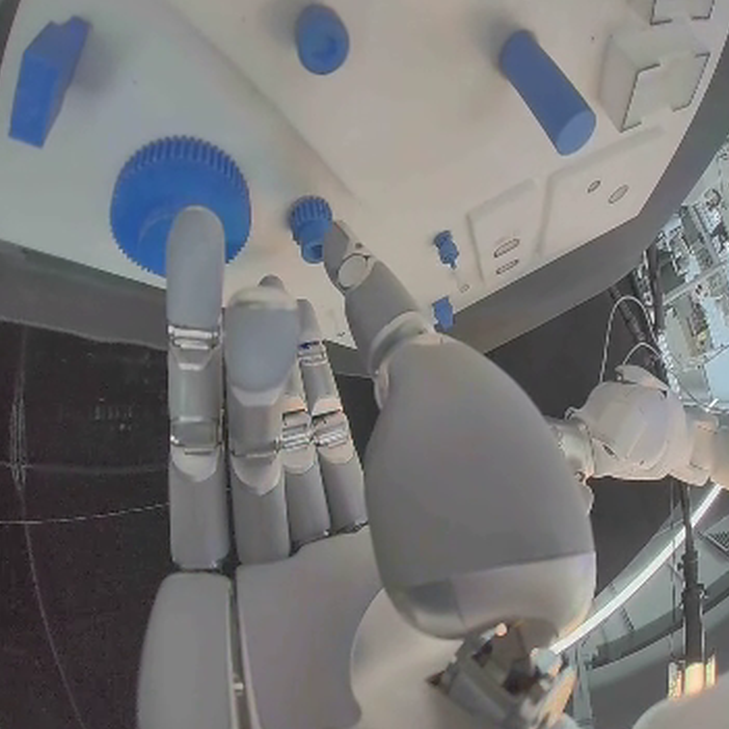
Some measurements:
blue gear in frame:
Yes
